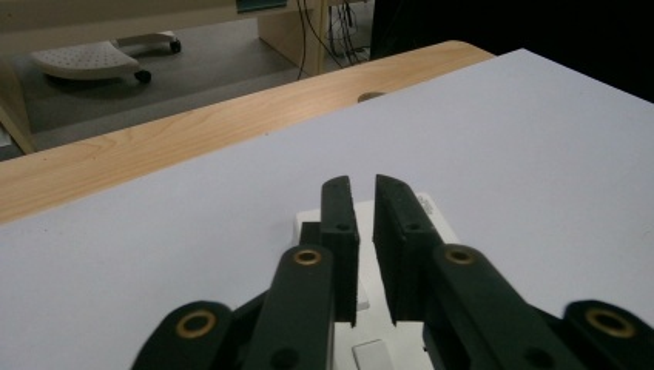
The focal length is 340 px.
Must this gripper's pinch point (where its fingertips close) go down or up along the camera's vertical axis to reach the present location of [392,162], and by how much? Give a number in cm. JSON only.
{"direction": "up", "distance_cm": 2.5}

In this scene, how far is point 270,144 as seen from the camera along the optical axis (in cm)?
27.0

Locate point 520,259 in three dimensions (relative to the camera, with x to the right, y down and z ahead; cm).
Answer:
(12.1, 4.7, 20.8)

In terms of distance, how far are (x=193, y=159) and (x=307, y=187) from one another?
0.089 m

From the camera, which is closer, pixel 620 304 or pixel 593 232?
pixel 620 304

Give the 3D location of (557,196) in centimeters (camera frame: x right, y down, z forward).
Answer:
(17.4, 0.9, 25.2)

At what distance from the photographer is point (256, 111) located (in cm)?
33.7

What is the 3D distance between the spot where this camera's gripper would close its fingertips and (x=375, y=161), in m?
0.156

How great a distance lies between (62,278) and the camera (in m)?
0.177

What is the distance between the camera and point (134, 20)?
107.4 cm

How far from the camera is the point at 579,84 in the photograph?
39.4 cm

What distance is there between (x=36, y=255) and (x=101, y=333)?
6.9 centimetres

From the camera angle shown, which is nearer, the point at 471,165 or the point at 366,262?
the point at 366,262

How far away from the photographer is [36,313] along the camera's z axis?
0.164 metres

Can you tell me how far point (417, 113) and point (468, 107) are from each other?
0.058m

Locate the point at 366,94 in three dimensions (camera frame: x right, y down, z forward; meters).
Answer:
(0.044, -0.102, 0.376)

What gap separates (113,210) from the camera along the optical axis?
21.2 cm

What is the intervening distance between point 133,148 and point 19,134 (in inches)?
46.39

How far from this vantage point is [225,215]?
21.5cm

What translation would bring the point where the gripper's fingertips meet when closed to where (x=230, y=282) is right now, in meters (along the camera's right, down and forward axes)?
(-0.062, 0.046, 0.069)

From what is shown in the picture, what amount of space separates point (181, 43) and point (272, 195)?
1958 mm

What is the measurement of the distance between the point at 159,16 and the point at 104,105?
0.514 m

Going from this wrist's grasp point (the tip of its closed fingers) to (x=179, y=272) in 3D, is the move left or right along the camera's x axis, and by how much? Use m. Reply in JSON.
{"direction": "left", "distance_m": 0.091}

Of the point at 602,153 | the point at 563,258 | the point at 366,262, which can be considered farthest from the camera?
the point at 602,153

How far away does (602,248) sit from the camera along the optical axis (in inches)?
8.62

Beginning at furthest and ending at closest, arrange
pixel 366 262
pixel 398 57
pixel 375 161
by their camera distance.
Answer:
pixel 398 57 → pixel 375 161 → pixel 366 262

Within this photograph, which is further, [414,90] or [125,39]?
[125,39]
